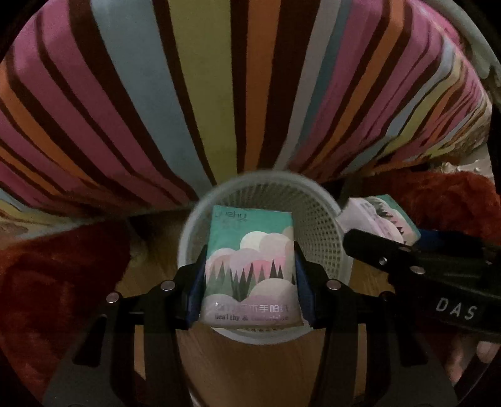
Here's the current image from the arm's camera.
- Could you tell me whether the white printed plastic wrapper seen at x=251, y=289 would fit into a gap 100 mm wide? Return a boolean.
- True
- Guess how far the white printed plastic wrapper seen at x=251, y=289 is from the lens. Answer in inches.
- 3.5 in.
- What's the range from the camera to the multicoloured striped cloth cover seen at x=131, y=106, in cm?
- 9.8 cm.
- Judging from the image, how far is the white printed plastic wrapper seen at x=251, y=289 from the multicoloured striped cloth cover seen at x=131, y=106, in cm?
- 13.4 cm.
